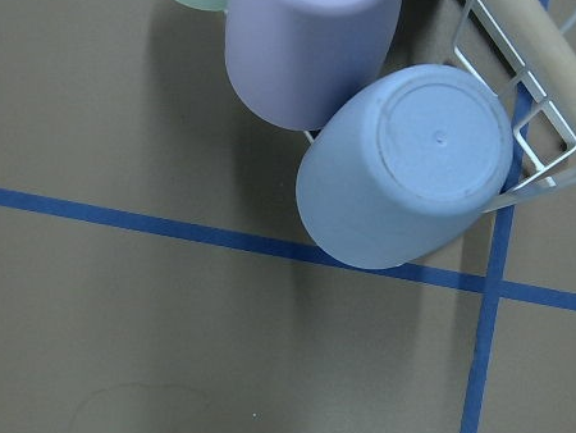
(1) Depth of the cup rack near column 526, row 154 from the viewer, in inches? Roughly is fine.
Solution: about 14 inches
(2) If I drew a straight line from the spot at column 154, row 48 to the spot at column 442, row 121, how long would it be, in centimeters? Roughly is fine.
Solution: about 22 centimeters
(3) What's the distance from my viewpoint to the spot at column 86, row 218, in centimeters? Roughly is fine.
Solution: about 36 centimeters
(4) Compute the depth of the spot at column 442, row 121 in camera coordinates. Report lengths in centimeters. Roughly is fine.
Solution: about 20 centimeters
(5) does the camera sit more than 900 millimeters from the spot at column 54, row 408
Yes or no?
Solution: no
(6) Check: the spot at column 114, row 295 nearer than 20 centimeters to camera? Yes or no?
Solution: no
